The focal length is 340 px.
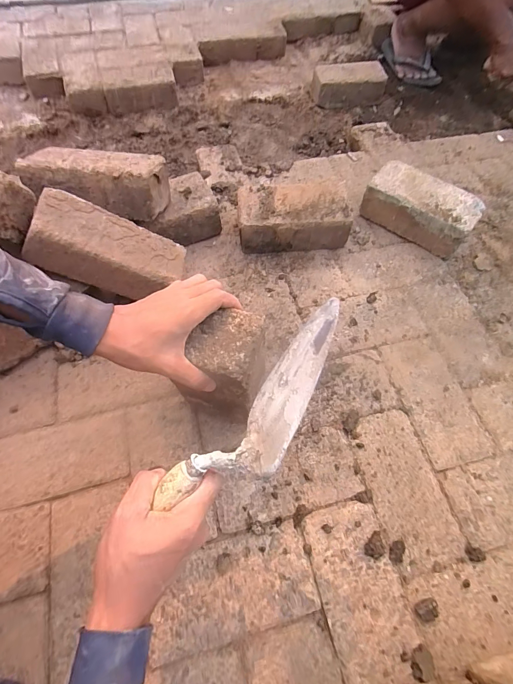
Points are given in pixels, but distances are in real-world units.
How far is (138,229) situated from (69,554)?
459 mm

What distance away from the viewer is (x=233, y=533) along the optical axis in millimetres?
455

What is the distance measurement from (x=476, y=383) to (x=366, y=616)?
0.378 m

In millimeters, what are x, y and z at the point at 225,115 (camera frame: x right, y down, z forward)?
(-97, -721, 1079)

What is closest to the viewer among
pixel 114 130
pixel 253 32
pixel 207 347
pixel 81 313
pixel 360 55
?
pixel 81 313

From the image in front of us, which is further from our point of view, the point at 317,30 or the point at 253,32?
the point at 317,30

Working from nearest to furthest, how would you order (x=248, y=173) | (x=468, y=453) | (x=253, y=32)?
(x=468, y=453) → (x=248, y=173) → (x=253, y=32)

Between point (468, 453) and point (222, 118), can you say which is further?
point (222, 118)

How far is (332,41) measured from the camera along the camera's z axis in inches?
52.12

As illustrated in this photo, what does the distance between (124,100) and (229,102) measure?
33.4 cm

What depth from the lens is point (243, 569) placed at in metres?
0.432

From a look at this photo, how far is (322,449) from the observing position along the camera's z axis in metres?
0.507

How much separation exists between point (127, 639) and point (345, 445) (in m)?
0.355

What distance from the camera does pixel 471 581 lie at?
0.431m

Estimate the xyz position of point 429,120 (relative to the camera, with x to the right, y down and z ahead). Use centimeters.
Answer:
(55.4, -71.0, 108.7)

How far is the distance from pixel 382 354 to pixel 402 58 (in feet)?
3.992

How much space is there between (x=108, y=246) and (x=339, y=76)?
102.6 cm

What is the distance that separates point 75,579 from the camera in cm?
42.2

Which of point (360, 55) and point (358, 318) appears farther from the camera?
point (360, 55)

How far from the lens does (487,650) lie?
0.398 m

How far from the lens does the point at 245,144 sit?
40.04 inches

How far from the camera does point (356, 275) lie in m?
0.660

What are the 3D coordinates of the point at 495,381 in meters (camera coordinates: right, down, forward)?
(0.392, 0.065, 0.556)
